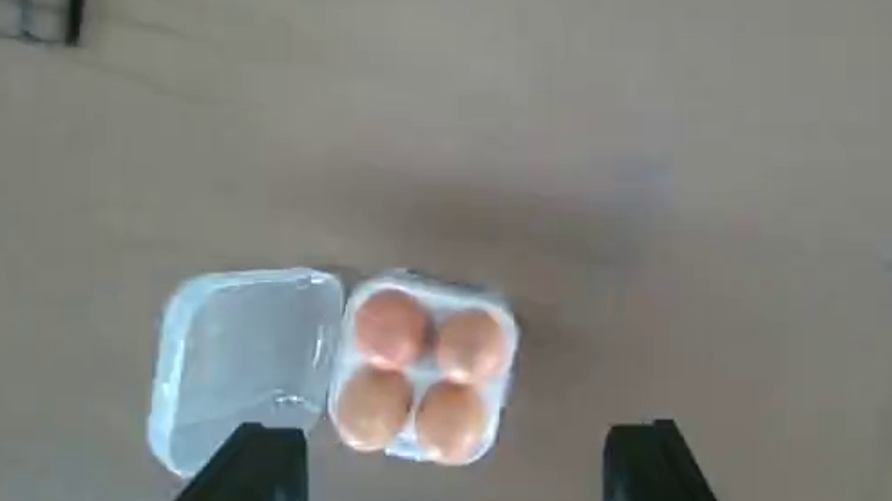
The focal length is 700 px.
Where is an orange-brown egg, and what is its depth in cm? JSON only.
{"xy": [393, 326], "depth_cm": 38.7}
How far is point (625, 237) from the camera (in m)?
0.432
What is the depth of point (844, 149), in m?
0.422
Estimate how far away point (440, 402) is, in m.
0.405
